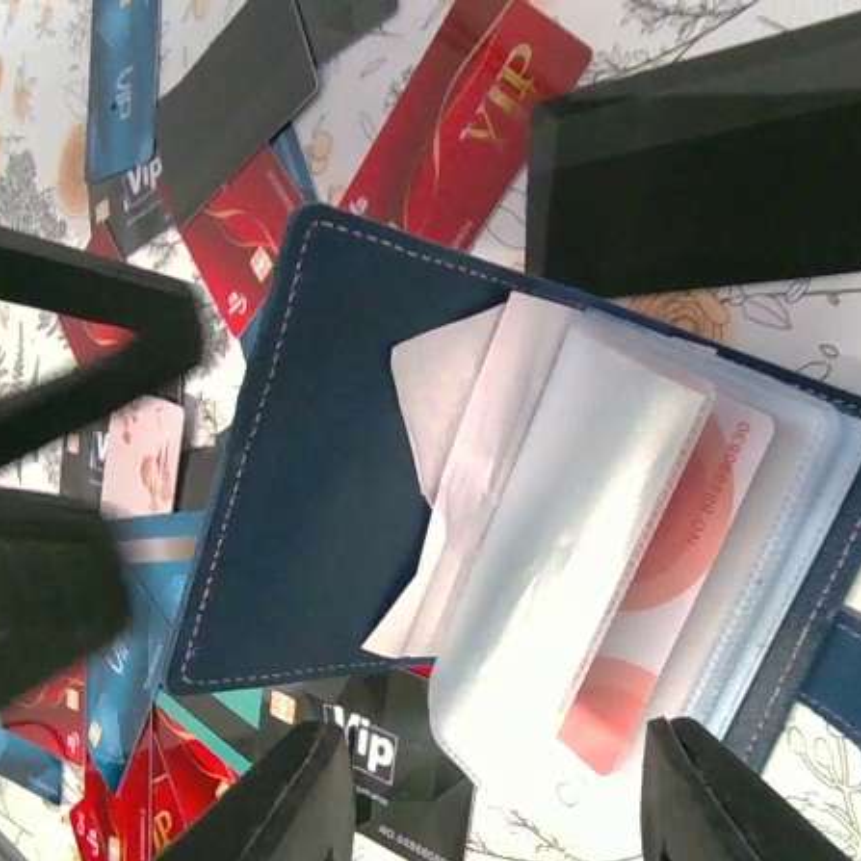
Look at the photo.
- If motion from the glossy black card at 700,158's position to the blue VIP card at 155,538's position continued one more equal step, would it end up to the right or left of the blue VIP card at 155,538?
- left
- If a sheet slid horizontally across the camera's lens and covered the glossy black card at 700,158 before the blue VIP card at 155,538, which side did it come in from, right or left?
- right
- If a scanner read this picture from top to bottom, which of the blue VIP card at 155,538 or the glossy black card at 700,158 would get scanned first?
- the glossy black card
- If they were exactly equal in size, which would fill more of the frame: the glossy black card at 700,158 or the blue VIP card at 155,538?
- the glossy black card
